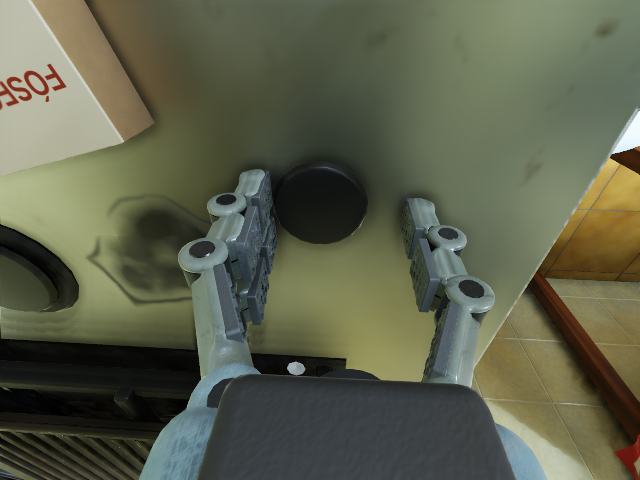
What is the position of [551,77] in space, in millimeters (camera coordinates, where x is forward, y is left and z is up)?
(110, -87, 61)

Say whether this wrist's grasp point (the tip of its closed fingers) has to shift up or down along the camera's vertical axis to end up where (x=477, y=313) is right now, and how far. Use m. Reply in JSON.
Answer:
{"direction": "down", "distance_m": 0.033}

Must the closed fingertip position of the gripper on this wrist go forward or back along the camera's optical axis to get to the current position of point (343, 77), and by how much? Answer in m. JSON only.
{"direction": "back", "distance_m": 0.031}

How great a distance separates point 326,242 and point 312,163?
1.74 inches

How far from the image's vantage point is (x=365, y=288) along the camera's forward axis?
0.185 m

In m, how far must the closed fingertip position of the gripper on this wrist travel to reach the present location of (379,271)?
0.050

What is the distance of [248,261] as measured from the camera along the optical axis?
100 mm

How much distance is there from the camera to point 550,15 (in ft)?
0.325

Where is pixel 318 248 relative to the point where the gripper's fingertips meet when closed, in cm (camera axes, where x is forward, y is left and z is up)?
(2.2, 1.0, -1.5)

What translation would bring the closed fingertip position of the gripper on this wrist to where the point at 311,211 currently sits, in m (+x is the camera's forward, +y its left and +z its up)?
(0.000, 0.013, 0.004)

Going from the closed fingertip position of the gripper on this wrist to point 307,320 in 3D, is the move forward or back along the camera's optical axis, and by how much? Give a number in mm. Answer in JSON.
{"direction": "forward", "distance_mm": 64}

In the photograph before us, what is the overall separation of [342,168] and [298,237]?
0.044 metres

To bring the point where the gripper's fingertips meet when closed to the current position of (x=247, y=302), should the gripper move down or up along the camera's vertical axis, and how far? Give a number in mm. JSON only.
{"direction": "down", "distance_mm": 35}

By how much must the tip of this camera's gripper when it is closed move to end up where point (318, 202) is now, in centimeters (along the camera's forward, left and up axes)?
(-0.3, 1.0, 0.8)

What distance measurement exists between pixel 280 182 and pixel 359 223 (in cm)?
4.4

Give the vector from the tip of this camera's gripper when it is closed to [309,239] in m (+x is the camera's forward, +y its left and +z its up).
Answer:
(0.012, 0.015, -0.010)

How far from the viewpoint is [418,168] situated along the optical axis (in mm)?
135

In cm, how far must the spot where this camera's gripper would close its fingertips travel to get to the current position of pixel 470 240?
7.4

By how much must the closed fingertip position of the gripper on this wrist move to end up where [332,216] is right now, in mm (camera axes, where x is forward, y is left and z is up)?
(1, 3, 2)

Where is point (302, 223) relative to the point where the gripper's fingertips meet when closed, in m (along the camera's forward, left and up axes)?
(0.005, 0.018, -0.002)
